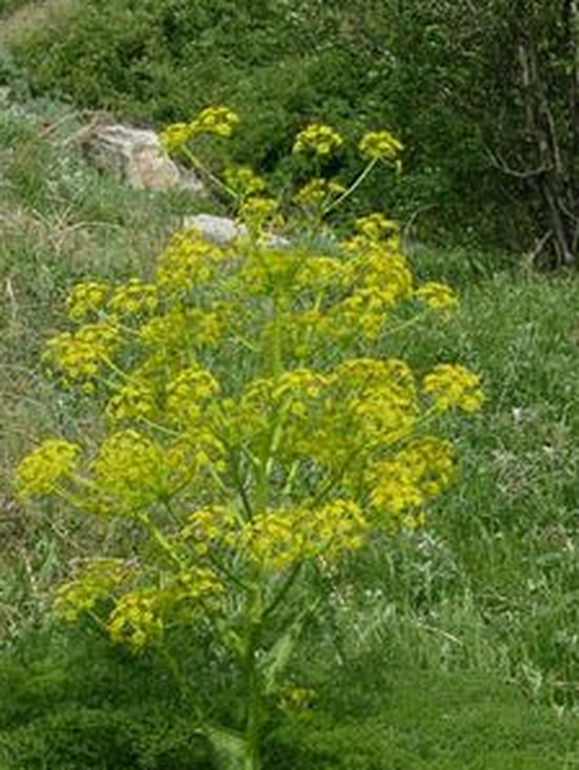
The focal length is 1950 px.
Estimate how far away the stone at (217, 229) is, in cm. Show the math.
Edges: (183, 219), (243, 236)
True size ≈ 29.1 cm
Apparent size = √((243 - 183)² + (236 - 219)²) = 62 px
Distance from the camera = focal length · true size / apparent size = 1950 · 29.1 / 62 = 915.2 cm
